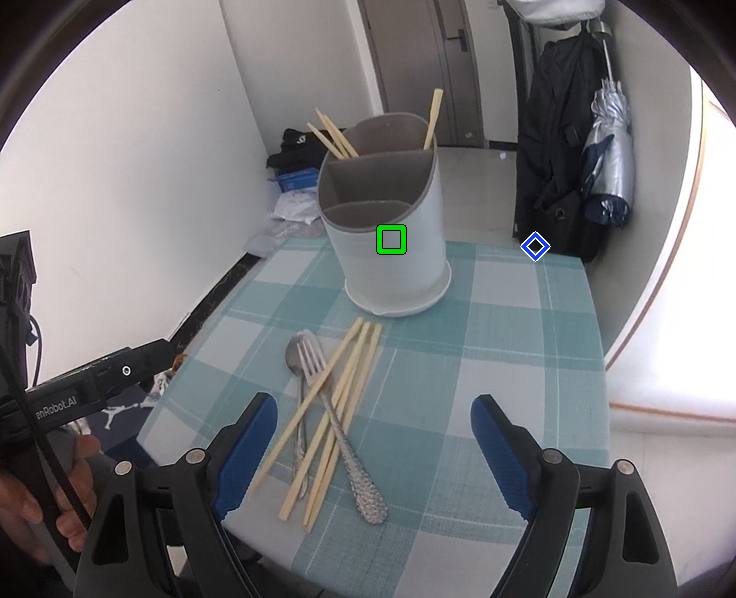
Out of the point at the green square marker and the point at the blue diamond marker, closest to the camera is the point at the green square marker.
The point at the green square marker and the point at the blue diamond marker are 36.3 centimetres apart.
